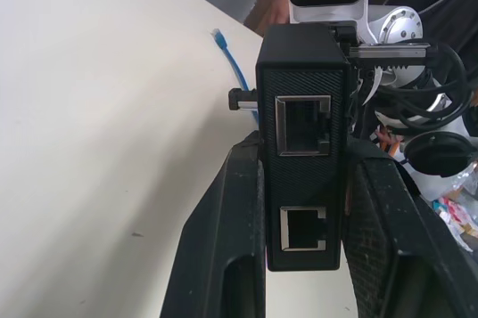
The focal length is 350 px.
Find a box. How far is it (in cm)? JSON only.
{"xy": [301, 141], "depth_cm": 8.3}
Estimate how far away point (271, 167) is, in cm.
8.5
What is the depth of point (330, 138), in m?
0.083
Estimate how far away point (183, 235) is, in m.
0.063
